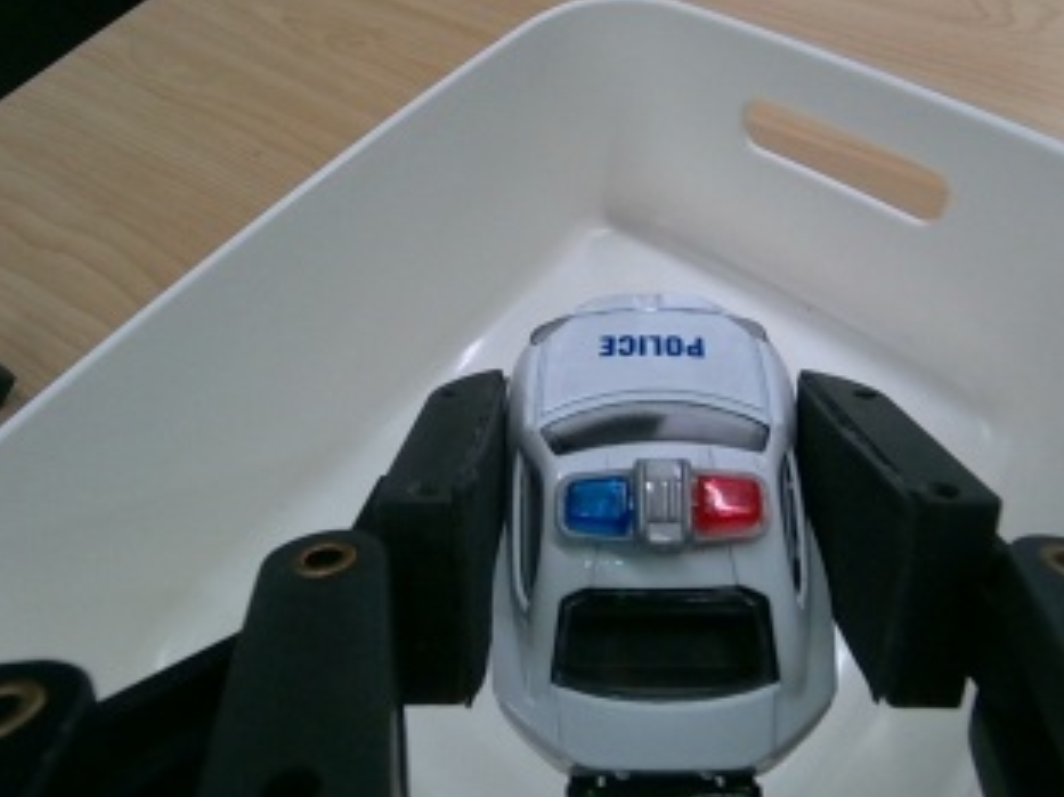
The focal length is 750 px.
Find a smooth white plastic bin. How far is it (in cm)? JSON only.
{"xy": [566, 183], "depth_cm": 28.2}
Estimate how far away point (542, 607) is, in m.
0.085
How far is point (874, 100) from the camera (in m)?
0.206
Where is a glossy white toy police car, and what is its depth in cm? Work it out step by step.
Location: (662, 600)
Opposite edges: (508, 533), (812, 533)
Size in pixels = 812 − 508 = 304 px
Real size ≈ 3.7 cm
Depth = focal length × real size ÷ size in pixels = 750 × 3.7 ÷ 304 = 9.1 cm
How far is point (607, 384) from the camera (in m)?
0.094
